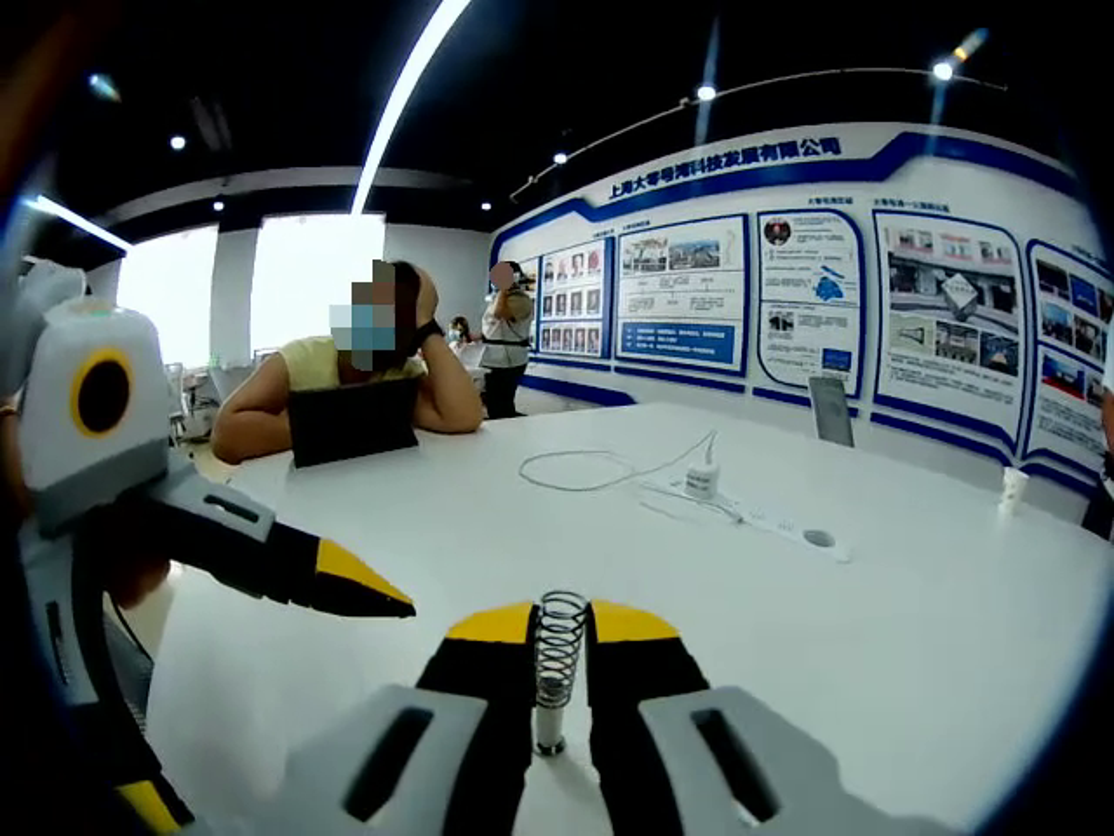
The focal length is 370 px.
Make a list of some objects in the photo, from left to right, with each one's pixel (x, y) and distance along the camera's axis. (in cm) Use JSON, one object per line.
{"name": "black tablet", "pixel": [335, 424], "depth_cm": 49.0}
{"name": "white charger", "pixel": [702, 479], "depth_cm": 42.8}
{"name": "white power strip", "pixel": [824, 542], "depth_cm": 31.6}

